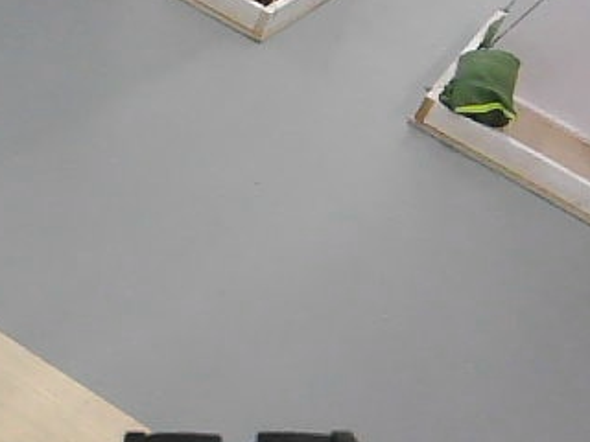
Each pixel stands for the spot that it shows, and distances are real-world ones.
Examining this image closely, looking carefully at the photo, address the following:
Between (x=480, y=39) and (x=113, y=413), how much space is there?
2.18m

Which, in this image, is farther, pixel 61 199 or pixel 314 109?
pixel 314 109

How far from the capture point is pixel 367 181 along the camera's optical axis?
2314mm

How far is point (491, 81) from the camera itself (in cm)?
267.1

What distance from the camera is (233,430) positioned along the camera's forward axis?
149.1 centimetres

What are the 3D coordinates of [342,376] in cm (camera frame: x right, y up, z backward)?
(8.8, -28.8, -169.4)

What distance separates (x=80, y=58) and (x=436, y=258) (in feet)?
3.23

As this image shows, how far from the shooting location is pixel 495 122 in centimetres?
267.3

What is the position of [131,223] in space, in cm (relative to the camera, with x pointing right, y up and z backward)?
(-31.9, -0.6, -180.1)

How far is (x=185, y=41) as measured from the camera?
2543mm

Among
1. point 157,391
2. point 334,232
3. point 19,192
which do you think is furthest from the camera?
point 334,232

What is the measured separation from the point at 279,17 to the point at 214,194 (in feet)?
3.15

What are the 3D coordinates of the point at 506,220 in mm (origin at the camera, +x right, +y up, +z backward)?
(550, 0, -2447)

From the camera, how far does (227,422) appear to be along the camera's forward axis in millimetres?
1491

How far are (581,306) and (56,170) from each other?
4.157ft

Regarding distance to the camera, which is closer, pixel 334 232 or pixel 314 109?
pixel 334 232

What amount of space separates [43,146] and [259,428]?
2.529ft

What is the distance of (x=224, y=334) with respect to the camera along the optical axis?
64.96 inches

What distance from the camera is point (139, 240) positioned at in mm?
1769

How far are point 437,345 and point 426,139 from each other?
89.7 cm

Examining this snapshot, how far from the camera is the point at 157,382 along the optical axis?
4.900 ft

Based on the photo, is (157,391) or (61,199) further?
(61,199)

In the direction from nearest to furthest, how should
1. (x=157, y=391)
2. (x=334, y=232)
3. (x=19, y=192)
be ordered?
(x=157, y=391), (x=19, y=192), (x=334, y=232)
